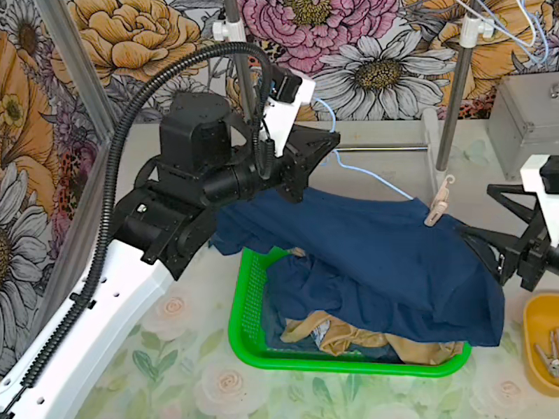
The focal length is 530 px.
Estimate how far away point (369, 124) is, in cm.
128.9
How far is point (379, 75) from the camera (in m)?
1.176
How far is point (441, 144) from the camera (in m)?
1.032
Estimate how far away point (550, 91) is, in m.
1.075
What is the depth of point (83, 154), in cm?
117.0
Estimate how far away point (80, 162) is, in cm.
115.8
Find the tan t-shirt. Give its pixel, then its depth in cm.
(333, 338), 80.4 cm
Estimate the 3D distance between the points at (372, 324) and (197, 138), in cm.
43.9
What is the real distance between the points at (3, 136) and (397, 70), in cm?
75.6
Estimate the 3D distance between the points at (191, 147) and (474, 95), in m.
0.871
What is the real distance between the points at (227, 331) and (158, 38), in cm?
62.5
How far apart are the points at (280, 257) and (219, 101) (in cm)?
42.3
